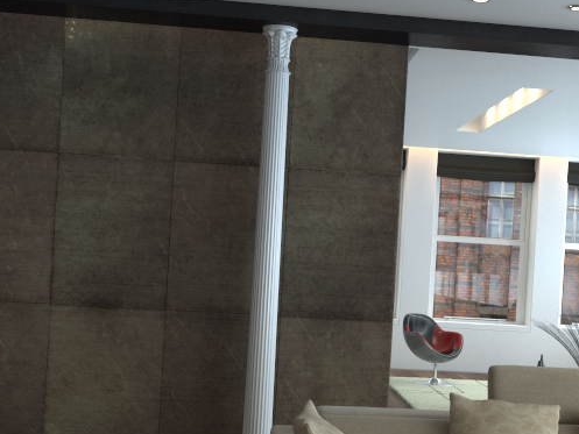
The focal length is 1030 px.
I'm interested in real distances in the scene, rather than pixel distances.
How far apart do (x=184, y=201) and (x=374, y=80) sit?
60.3 inches

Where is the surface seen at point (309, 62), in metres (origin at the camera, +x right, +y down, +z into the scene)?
(0.14, -1.05, 7.09)

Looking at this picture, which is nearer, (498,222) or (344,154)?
(344,154)

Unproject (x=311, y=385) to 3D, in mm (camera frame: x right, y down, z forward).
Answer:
(150, 1151, 7002)

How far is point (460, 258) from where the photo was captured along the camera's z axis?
46.7ft

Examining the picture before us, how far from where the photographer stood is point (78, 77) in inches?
277

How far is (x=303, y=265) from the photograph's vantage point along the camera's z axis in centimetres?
703

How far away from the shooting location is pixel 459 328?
13.9m

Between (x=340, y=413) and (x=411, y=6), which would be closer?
(x=340, y=413)

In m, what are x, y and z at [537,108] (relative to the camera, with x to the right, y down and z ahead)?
(2.41, -1.05, 9.94)

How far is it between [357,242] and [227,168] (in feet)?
3.31

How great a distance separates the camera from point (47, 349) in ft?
22.8

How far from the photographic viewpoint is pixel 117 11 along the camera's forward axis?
6721mm

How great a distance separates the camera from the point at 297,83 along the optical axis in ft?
23.2

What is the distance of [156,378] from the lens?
6969 millimetres

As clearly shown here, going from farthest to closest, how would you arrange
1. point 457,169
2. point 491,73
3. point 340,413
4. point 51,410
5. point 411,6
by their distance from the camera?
point 457,169 > point 491,73 > point 51,410 > point 411,6 > point 340,413

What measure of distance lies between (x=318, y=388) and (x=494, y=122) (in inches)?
201

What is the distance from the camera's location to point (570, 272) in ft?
46.8

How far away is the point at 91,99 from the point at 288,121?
1308mm

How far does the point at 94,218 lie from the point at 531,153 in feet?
26.1

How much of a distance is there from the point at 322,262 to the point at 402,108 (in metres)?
1.19

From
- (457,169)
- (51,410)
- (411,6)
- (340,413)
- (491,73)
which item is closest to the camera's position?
(340,413)

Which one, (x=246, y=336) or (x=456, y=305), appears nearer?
(x=246, y=336)
